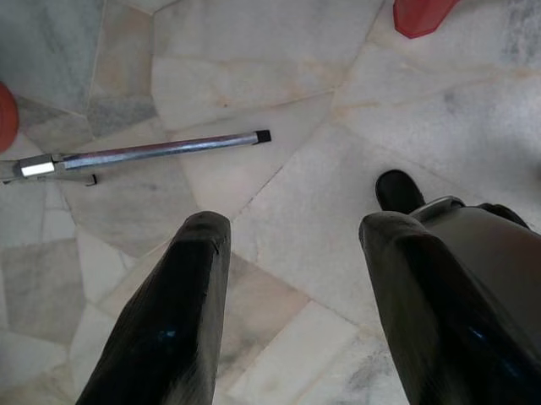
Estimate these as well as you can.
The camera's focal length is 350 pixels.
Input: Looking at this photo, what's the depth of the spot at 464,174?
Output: ~59.1 centimetres.
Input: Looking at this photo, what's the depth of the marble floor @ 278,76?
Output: ~63.1 centimetres.
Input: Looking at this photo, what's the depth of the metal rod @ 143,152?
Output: ~49.7 centimetres.
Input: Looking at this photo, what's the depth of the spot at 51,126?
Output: ~76.2 centimetres.
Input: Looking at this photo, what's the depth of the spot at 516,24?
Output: ~55.0 centimetres.
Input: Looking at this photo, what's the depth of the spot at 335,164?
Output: ~63.1 centimetres.
